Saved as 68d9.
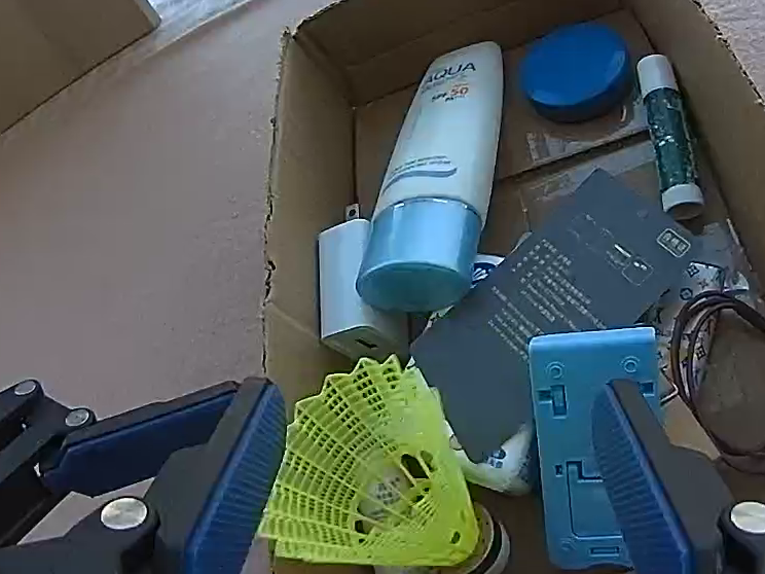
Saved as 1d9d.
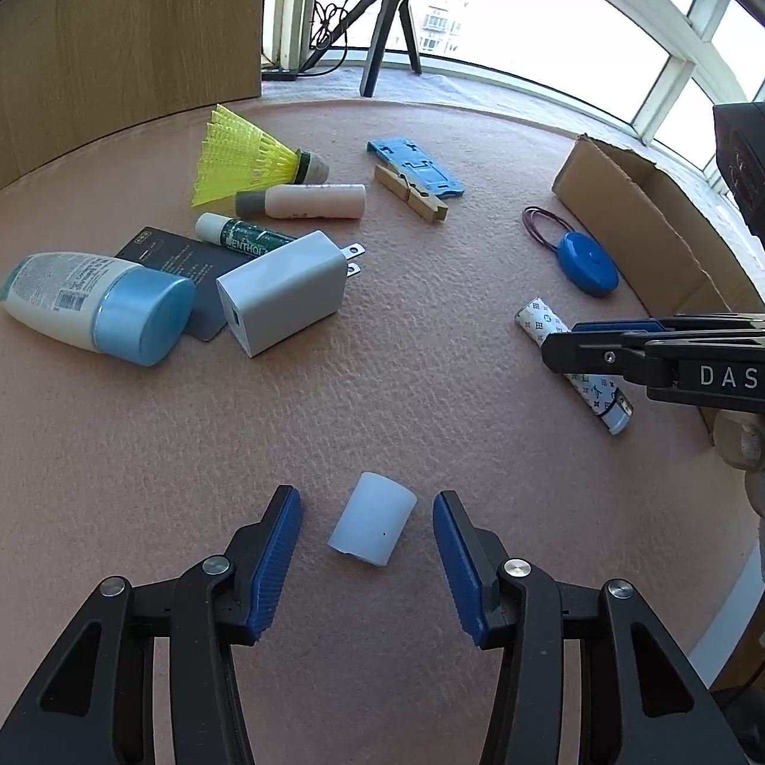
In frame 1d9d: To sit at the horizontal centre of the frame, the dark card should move right.
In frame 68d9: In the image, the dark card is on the right.
